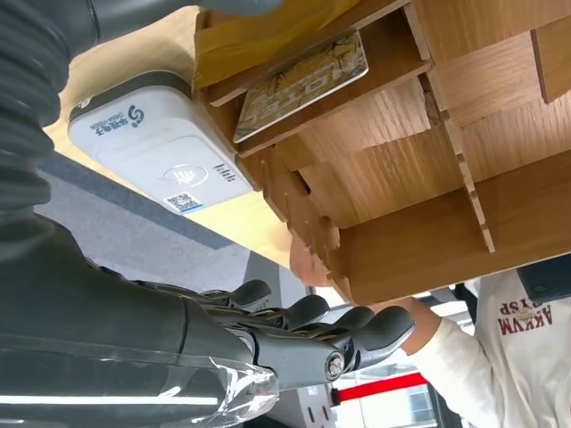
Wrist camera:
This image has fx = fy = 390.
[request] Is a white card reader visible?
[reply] yes
